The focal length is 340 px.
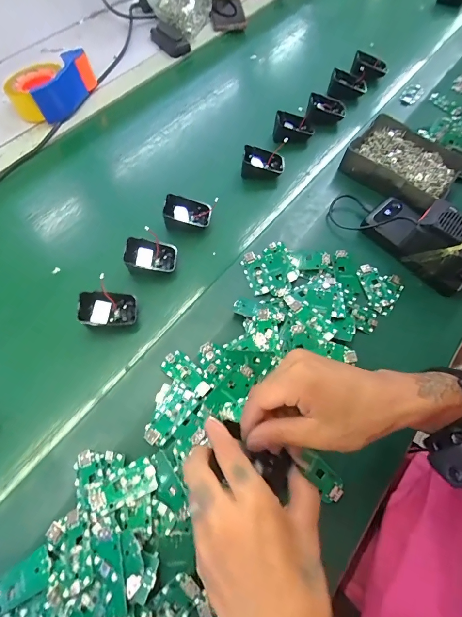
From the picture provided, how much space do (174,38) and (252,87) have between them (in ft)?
0.976

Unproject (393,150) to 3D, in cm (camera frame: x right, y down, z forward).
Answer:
(26.6, -26.1, 56.2)

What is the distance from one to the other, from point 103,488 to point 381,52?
183.2 centimetres

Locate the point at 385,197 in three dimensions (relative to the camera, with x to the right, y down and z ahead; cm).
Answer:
(24.3, -17.7, 54.5)

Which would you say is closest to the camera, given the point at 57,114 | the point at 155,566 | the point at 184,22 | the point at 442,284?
the point at 155,566

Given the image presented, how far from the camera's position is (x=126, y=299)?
0.430 meters

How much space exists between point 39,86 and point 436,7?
1.123 meters

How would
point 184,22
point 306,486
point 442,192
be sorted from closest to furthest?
point 306,486 < point 442,192 < point 184,22

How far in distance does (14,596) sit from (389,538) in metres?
0.391

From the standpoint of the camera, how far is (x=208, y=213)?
0.497 m

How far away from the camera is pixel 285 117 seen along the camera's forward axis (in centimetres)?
58.5

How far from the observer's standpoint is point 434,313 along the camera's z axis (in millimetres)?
497

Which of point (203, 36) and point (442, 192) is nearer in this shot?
point (442, 192)

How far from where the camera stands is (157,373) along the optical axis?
402 mm

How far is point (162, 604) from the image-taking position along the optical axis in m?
0.321

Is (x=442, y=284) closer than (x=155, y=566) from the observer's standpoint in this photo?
No

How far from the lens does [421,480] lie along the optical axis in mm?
420

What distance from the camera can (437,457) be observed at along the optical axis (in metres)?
0.305

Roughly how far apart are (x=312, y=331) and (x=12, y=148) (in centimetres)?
55.6

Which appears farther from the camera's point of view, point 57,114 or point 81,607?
point 57,114

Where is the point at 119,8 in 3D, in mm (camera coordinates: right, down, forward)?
(-255, -687, 729)

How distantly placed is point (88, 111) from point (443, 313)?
2.291 ft

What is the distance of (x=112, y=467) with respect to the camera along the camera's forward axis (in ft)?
1.164
